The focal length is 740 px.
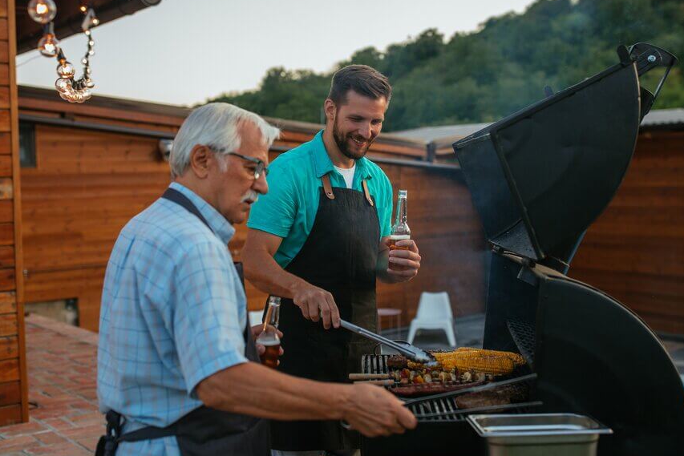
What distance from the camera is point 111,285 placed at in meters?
1.80

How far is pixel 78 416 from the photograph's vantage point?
5.16 metres

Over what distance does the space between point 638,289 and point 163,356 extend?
1092 centimetres

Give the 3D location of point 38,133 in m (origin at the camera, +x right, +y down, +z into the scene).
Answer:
(-3.96, -1.24, 9.63)

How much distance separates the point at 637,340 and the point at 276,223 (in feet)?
4.32

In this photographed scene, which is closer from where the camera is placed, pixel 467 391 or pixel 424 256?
pixel 467 391

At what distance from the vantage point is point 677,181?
35.2 feet

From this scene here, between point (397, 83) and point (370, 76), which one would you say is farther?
point (397, 83)

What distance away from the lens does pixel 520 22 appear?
29.8 metres

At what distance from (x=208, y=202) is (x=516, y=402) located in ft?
3.50

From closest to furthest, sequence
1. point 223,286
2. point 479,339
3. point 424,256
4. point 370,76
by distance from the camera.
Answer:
point 223,286 → point 370,76 → point 479,339 → point 424,256

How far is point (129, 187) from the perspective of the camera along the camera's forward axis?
10.3 m

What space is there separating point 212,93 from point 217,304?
25654mm

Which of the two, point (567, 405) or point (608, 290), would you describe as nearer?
point (567, 405)

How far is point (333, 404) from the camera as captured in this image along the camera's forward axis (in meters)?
1.71

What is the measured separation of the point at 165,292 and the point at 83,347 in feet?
20.5

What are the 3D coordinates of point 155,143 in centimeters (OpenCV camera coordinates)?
(-265, -121, 1045)

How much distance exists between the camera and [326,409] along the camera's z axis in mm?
1703

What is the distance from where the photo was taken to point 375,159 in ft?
39.3

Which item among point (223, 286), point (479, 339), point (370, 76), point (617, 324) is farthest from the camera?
point (479, 339)

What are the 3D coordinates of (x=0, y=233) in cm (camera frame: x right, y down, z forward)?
(-225, 4, 489)

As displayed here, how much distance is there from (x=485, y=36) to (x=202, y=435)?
30.1m

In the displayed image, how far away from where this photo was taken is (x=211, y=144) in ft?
5.91
